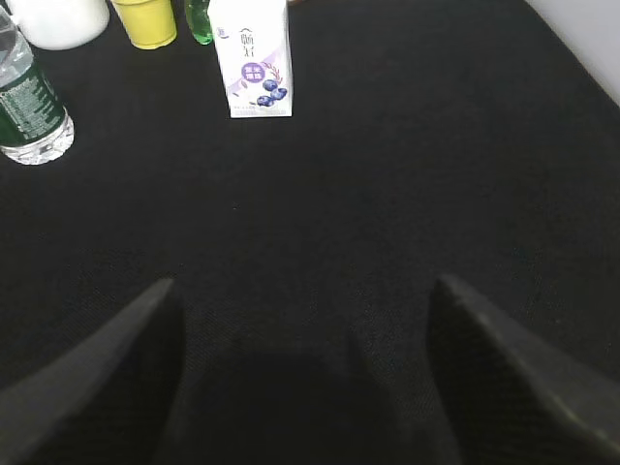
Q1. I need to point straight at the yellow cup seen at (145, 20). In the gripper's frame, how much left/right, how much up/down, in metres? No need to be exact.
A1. Left: 0.14 m and up: 0.05 m.

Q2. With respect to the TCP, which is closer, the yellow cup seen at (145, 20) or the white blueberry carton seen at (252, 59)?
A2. The white blueberry carton.

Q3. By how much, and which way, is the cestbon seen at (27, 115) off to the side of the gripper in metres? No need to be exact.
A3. Left: 0.20 m.

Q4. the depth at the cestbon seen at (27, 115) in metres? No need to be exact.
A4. Approx. 0.34 m.

